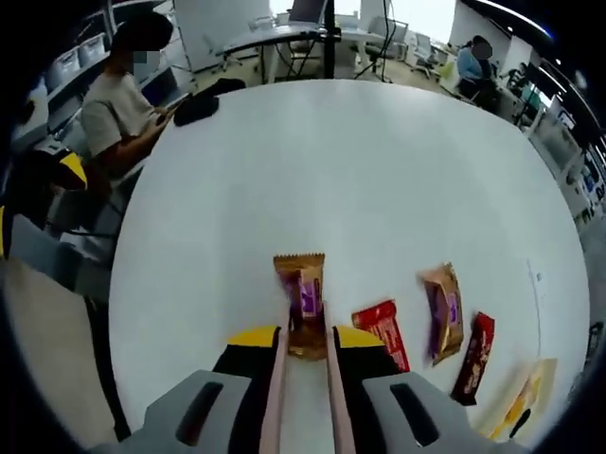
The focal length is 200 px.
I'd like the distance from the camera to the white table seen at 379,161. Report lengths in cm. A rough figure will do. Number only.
22
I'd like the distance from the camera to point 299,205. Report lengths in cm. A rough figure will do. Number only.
19
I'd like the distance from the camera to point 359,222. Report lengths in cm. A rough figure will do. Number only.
18
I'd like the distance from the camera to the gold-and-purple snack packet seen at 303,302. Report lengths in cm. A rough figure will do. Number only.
13
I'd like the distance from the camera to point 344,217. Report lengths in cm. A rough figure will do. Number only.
19
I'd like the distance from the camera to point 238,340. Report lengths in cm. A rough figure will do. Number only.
8
